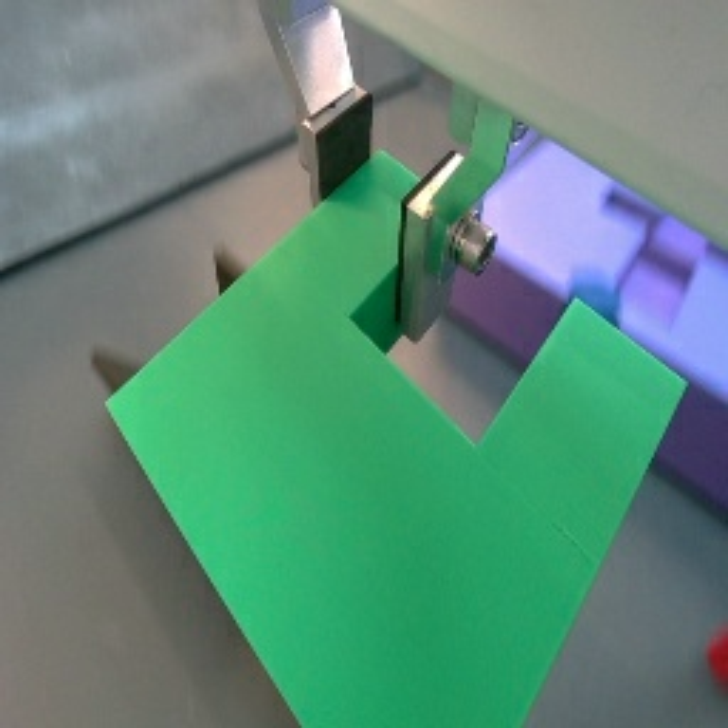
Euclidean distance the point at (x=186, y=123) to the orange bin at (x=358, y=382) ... Not visible.
the point at (x=126, y=285) to the lavender board at (x=629, y=240) straight line ... 35.4 cm.
